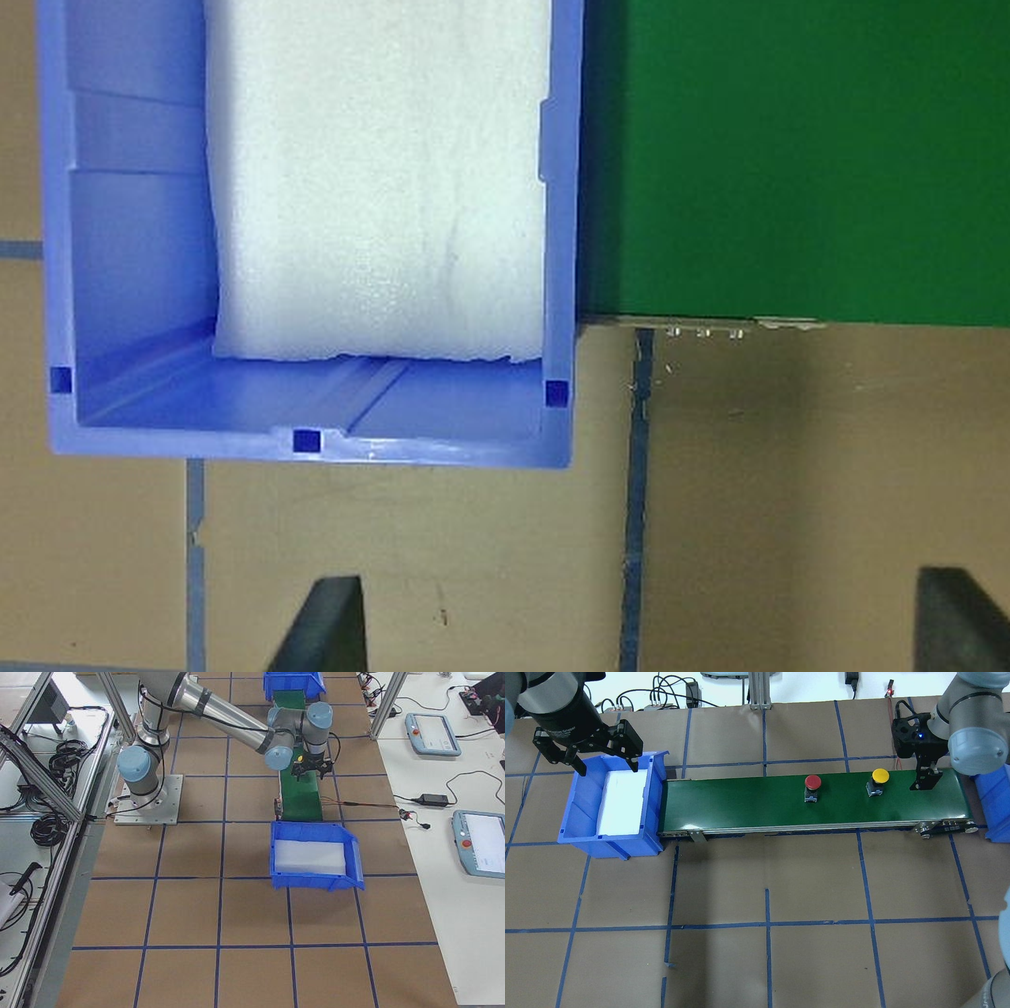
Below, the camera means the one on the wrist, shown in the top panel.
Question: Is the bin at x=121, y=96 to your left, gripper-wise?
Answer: yes

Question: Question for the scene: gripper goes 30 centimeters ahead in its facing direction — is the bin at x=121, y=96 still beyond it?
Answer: no

